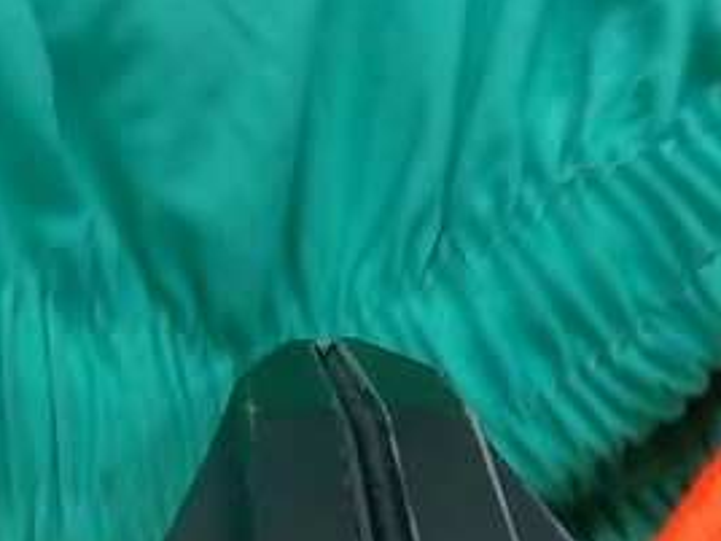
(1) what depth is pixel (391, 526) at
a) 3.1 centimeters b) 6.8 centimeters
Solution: b
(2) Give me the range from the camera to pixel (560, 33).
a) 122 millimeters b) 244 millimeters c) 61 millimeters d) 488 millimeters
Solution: a
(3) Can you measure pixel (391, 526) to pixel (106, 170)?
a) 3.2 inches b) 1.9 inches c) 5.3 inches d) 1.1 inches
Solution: b
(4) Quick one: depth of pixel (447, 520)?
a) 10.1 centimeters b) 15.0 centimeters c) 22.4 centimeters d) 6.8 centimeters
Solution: d
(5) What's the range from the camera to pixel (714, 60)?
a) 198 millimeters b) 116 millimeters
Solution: b
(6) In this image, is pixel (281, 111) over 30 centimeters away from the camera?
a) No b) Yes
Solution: a
